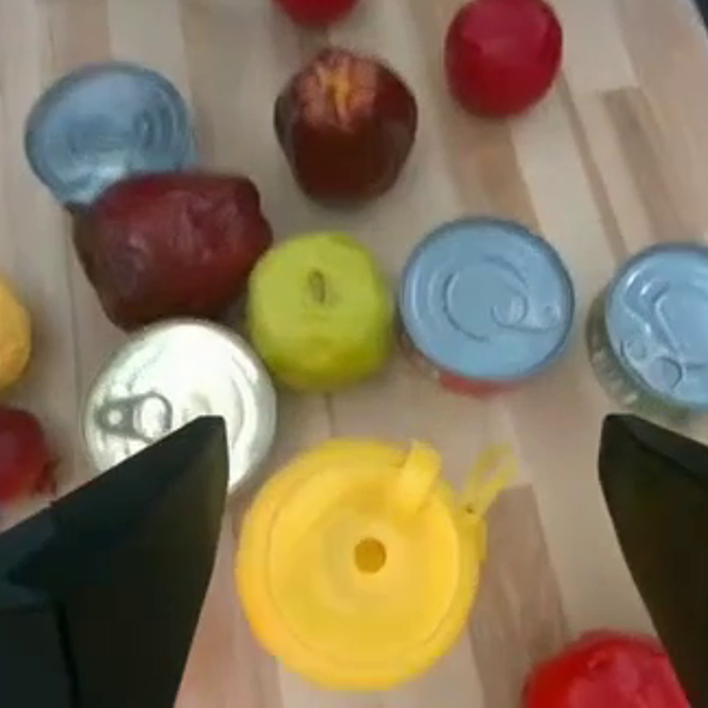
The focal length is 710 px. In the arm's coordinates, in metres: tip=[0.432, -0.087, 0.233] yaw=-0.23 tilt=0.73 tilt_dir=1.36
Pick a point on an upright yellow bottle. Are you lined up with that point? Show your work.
Upright yellow bottle: at (359, 562)
Spot straight below the gripper: (408, 500)
Gap right in the picture ≈ -0.011 m
Gap up in the picture ≈ -0.014 m
Picture right, in the arm's axes = (cos(yaw), sin(yaw)) = (cos(-0.23), sin(-0.23)) = (0.974, -0.228)
Picture up, in the arm's axes = (-sin(yaw), cos(yaw)) = (0.228, 0.974)
Move = gap right × picture right + gap up × picture up = -0.011 × (0.974, -0.228) + (-0.014) × (0.228, 0.974) = (-0.014, -0.011) m
New position = tip + move = (0.432, -0.087) + (-0.014, -0.011) = (0.418, -0.098) m
Length of the move = √((-0.014)² + (-0.011)²) = 0.018 m
Lined up (within 0.02 m)? 0.018 < 0.02, so yes
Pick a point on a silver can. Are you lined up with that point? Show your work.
Silver can: at (175, 396)
Spot straight below the gripper: (408, 500)
Gap right in the picture ≈ -0.097 m
Gap up in the picture ≈ 0.065 m
Picture right, in the arm's axes = (cos(yaw), sin(yaw)) = (cos(-0.23), sin(-0.23)) = (0.974, -0.228)
Picture up, in the arm's axes = (-sin(yaw), cos(yaw)) = (0.228, 0.974)
Move = gap right × picture right + gap up × picture up = -0.097 × (0.974, -0.228) + 0.065 × (0.228, 0.974) = (-0.080, 0.085) m
New position = tip + move = (0.432, -0.087) + (-0.080, 0.085) = (0.352, -0.002) m
Length of the move = √((-0.080)² + 0.085²) = 0.117 m
Lined up (within 0.02 m)? 0.117 ≥ 0.02, so no
